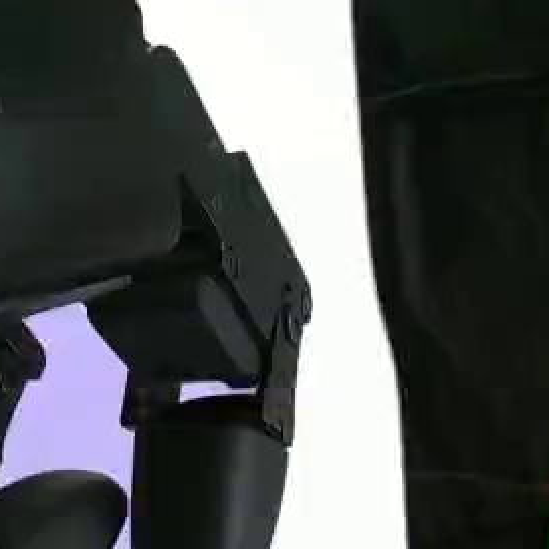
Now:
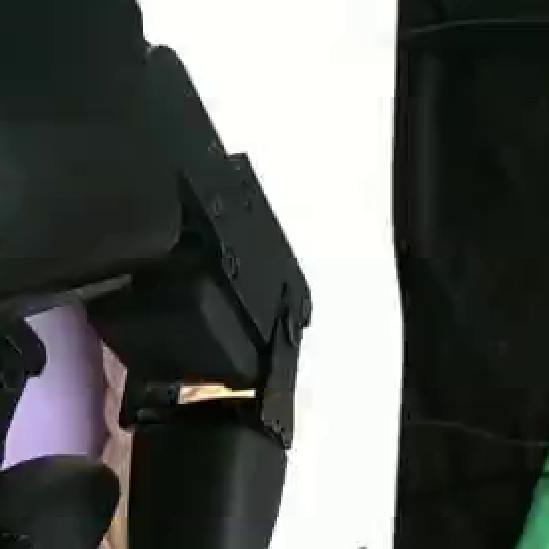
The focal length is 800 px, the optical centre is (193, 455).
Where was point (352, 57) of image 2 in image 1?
[316, 119]
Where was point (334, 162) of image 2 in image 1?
[308, 220]
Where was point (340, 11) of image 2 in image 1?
[299, 76]
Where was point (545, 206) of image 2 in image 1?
[529, 252]
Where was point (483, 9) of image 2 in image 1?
[445, 71]
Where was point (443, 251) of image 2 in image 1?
[432, 304]
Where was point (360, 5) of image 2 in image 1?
[318, 70]
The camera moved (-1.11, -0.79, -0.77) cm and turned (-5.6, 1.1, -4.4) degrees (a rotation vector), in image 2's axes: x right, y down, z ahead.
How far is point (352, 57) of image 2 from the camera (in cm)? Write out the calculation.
In image 1: (316, 119)
Lens distortion: too large to triangulate
Depth by eye ≈ 46.8 cm
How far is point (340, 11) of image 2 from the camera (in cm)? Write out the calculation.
In image 1: (299, 76)
Lens distortion: too large to triangulate
Depth by eye ≈ 44.5 cm
